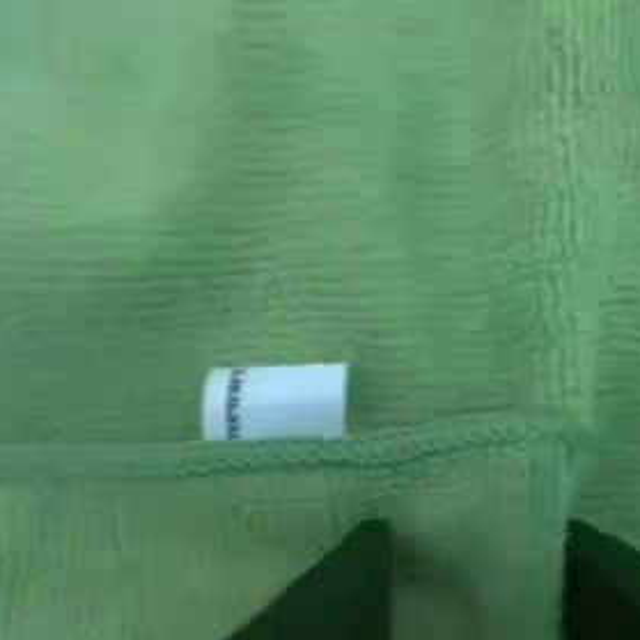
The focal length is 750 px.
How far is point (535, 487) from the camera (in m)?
0.103
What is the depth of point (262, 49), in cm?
11.6
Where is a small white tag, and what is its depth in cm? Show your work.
Pixel: (276, 402)
Edge pixels: (203, 401), (347, 401)
Span in the image = 347 − 203 = 144 px
Real span ≈ 2.1 cm
Distance = focal length × real span ÷ span in the image = 750 × 2.1 ÷ 144 = 10.9 cm
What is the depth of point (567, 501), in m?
0.105
